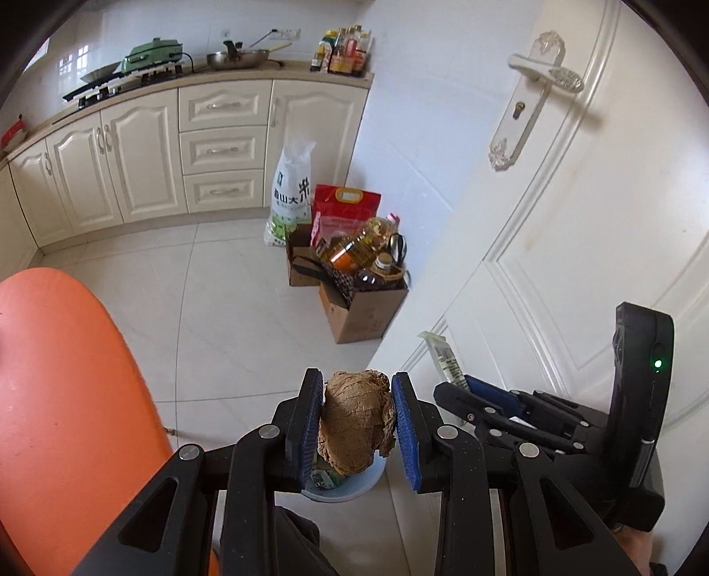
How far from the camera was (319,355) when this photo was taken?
1039mm

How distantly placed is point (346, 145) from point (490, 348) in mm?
1232

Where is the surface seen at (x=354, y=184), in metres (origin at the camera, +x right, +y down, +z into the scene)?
(-0.017, -0.649, 1.293)

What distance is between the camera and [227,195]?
125.6 cm

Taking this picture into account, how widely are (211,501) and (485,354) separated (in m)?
0.425

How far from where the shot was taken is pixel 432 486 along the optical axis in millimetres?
69

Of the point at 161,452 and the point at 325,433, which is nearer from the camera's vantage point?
the point at 325,433

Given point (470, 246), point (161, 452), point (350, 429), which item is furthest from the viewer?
point (470, 246)

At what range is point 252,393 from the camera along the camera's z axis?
35.00 inches

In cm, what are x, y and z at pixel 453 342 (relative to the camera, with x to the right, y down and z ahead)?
(17.7, 4.7, 50.1)

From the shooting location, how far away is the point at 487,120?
1.579 feet

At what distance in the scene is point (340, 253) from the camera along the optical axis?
936 millimetres

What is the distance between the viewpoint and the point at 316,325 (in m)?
1.115

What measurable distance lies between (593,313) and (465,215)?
0.913 feet

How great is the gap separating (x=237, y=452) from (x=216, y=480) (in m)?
0.013

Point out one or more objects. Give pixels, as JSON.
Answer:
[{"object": "blue bin", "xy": [346, 485]}]

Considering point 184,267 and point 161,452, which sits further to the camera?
point 184,267

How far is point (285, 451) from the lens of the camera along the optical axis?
7.8 centimetres
